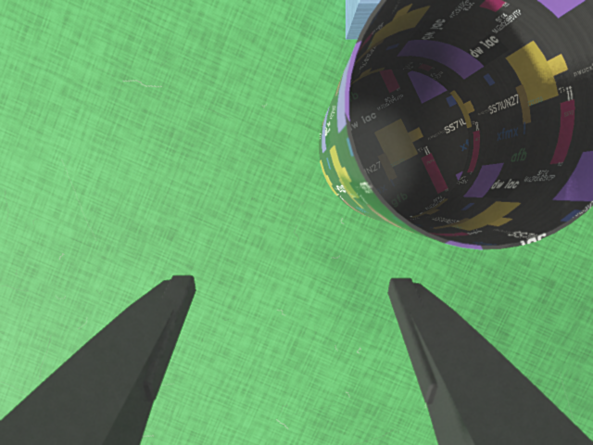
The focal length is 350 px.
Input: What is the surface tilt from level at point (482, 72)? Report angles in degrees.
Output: About 90°
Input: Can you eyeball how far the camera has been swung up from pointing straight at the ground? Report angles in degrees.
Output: About 5°
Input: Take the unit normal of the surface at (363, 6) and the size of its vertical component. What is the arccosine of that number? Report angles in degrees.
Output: About 88°
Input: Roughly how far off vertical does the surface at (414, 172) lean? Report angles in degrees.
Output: About 90°
